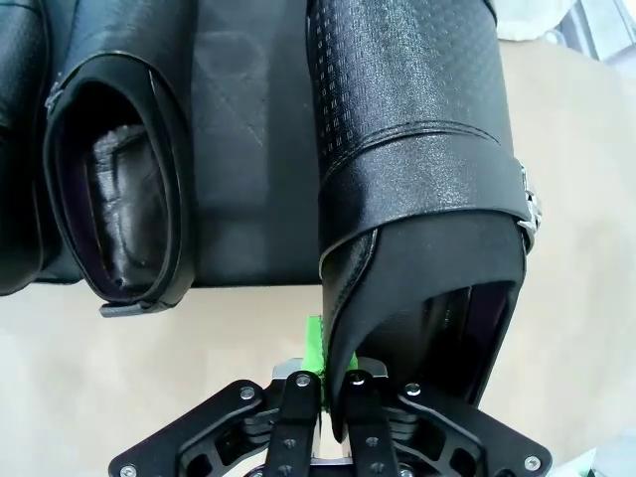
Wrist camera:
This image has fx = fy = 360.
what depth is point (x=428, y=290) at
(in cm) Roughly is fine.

It's 8 centimeters away.

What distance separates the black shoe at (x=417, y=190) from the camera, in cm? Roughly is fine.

Estimated at 8 centimeters.

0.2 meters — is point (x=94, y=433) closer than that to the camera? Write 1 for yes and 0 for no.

0

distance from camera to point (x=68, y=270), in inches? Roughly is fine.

It's roughly 9 inches from the lens.

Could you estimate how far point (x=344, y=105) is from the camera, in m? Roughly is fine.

Roughly 0.10 meters from the viewpoint.

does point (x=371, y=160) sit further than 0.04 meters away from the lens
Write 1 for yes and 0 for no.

1

